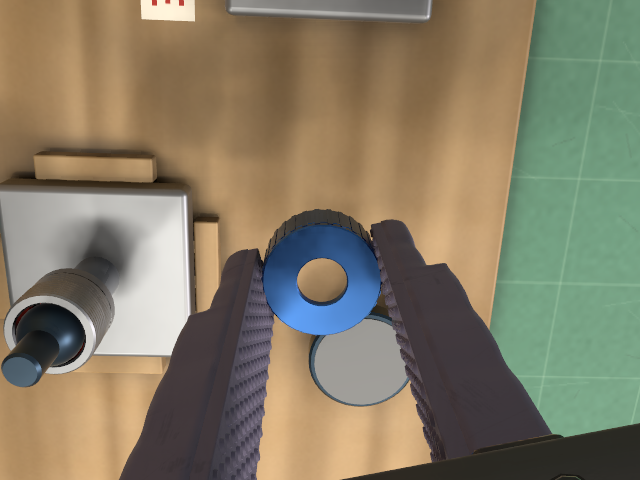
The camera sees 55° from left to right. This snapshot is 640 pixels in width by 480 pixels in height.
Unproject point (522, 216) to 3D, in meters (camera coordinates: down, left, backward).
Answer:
(-0.010, -0.090, -0.274)

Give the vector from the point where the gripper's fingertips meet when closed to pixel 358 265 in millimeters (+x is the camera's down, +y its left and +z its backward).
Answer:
(-1, -12, 15)

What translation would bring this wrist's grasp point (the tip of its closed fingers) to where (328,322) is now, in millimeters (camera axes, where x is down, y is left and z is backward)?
(17, -2, 9)

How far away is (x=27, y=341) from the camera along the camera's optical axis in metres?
0.19

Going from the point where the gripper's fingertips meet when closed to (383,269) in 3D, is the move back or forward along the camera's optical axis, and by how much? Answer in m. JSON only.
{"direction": "back", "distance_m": 0.040}

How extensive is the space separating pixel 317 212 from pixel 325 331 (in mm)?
39

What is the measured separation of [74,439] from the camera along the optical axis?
0.956ft

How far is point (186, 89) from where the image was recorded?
24.1 centimetres

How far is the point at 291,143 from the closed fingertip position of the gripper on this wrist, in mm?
65

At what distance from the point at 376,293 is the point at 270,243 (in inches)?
1.51

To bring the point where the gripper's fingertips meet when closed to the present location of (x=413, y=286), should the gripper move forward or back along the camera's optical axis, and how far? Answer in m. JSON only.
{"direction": "back", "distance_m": 0.060}

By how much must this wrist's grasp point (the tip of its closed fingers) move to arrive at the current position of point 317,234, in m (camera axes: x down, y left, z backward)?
(-0.011, 0.001, 0.018)

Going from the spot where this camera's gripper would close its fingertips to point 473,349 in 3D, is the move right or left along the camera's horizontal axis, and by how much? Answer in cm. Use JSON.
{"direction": "right", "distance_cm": 2.9}

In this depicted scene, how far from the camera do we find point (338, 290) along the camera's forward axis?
0.887 feet

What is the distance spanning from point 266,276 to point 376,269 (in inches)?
1.37

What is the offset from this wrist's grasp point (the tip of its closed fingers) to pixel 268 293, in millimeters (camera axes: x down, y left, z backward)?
(8, 17, 12)

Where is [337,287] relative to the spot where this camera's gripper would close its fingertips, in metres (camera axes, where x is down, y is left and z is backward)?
(0.011, -0.007, -0.062)

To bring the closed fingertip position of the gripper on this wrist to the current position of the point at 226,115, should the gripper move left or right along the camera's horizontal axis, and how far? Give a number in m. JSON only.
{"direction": "left", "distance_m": 0.038}

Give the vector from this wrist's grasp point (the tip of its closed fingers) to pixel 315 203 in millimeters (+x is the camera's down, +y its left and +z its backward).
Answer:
(-25, 2, -49)

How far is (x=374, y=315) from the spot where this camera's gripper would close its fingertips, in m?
0.06
